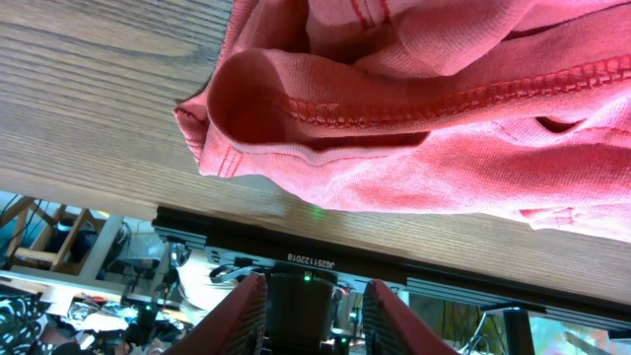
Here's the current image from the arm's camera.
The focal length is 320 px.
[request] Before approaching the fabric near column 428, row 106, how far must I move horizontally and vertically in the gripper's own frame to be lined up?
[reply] 2.9 centimetres to the right; 5.3 centimetres up
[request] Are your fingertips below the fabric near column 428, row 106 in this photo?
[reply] Yes
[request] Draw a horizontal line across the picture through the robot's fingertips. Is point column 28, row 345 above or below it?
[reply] Below
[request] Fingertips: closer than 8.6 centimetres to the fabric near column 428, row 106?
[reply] Yes
